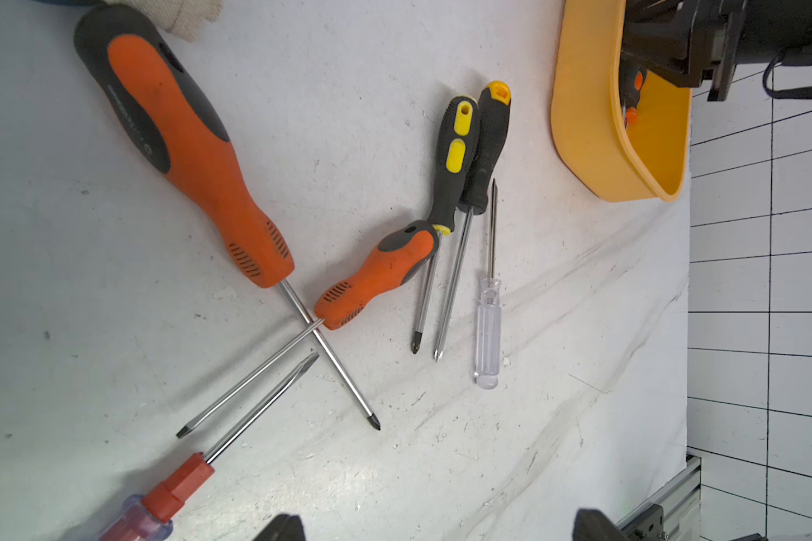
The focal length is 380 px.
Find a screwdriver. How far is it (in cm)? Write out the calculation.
Position in the image: (169, 119)
Endpoints: (174, 185), (232, 145)
Size in the image = √((232 - 174)² + (185 - 145)²) = 70 px
Physical size ≈ 2.5 cm
Distance = focal length · physical size / size in the image = 380 · 2.5 / 70 = 13.6 cm
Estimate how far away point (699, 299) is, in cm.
64.2
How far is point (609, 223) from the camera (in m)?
0.423
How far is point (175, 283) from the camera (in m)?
0.156
